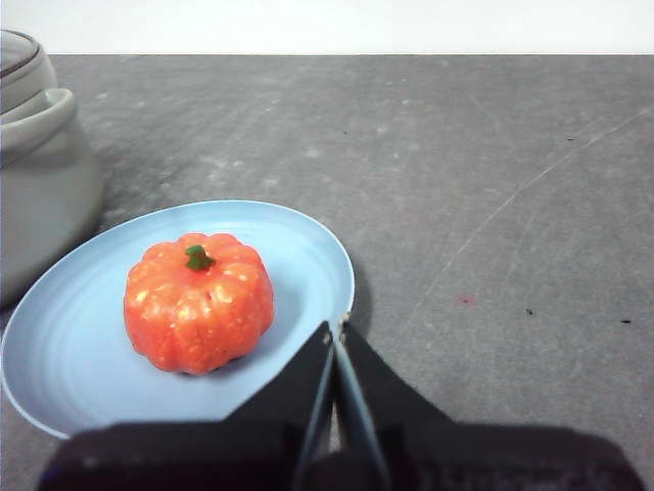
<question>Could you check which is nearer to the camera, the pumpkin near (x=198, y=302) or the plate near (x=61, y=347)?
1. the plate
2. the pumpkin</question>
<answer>2</answer>
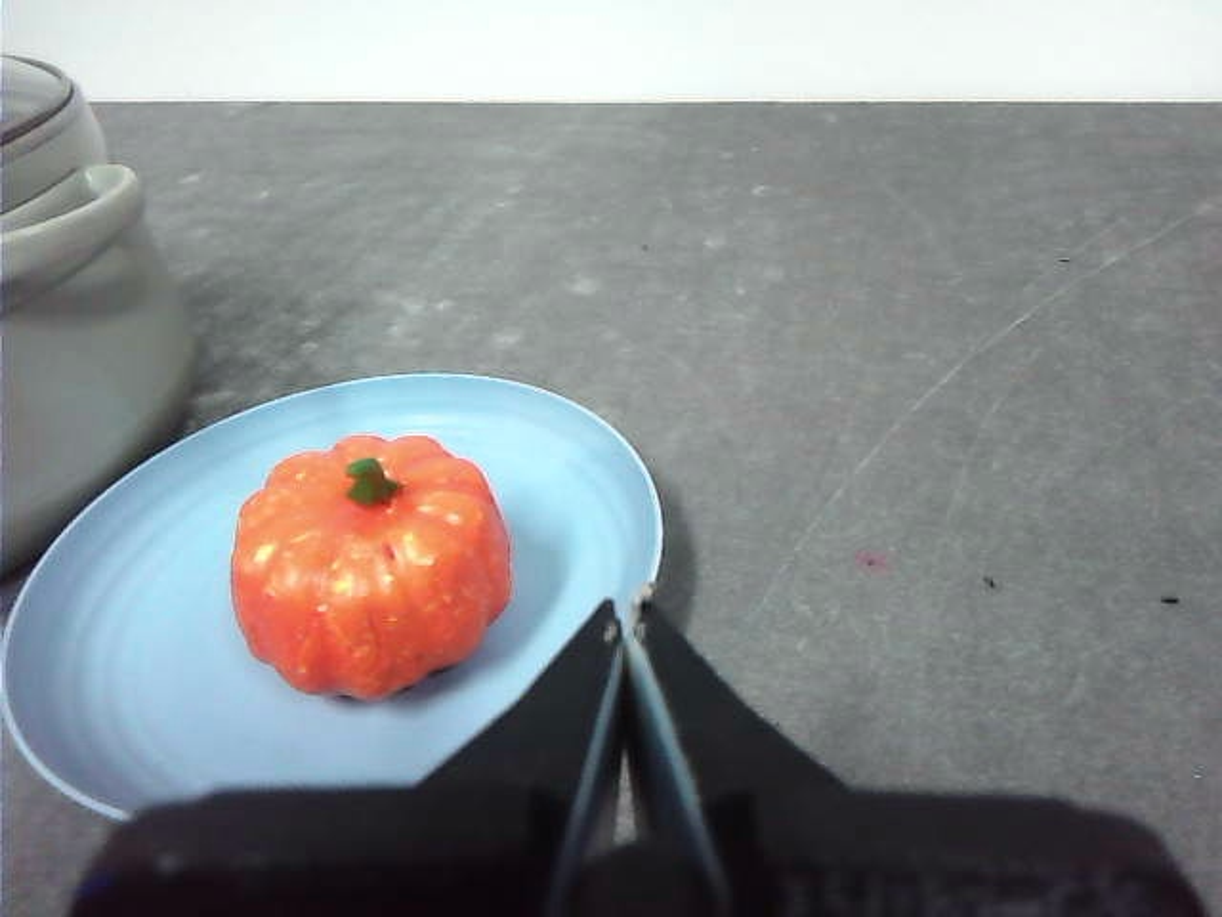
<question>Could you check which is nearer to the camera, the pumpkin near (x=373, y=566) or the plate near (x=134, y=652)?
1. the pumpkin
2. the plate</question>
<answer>1</answer>
